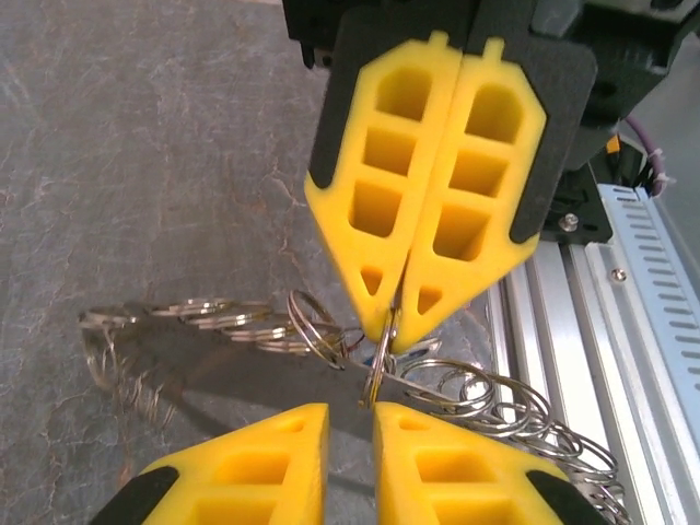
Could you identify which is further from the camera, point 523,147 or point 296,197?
point 296,197

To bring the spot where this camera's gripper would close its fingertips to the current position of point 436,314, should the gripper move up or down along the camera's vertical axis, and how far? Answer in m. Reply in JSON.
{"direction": "up", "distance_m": 0.024}

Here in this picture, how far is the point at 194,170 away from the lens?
0.345m

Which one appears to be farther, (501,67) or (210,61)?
(210,61)

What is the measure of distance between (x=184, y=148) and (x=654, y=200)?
0.398 meters

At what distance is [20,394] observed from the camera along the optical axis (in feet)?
0.758

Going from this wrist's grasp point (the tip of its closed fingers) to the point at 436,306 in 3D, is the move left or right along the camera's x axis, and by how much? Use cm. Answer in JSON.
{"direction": "right", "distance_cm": 1.8}

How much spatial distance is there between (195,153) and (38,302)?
16.2 centimetres

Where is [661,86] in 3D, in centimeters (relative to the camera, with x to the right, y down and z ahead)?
(35.2, -19.7, 47.5)

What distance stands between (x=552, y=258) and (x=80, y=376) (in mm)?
318

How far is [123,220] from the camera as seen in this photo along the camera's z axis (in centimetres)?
30.8

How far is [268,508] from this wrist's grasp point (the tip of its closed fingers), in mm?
38

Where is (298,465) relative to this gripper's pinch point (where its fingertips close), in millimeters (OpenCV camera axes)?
(-8, -4, -28)

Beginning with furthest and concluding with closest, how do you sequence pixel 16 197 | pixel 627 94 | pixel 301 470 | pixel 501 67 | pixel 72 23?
pixel 72 23 → pixel 16 197 → pixel 627 94 → pixel 501 67 → pixel 301 470

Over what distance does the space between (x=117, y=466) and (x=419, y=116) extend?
0.221 metres

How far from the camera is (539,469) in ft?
0.210

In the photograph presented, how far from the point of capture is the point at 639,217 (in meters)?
0.344

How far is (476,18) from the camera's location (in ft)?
0.277

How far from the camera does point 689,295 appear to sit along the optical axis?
0.985 feet

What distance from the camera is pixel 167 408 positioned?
0.232m

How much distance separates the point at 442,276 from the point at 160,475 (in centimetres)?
6.2

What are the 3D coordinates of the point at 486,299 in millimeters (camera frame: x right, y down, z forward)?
(95, 24, 289)

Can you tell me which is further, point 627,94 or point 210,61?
point 210,61

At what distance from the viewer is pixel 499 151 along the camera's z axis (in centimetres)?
8.6

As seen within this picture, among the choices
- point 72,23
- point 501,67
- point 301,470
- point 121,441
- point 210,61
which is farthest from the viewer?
point 72,23

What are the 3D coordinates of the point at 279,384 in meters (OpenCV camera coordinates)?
(-0.036, 0.068, 0.240)
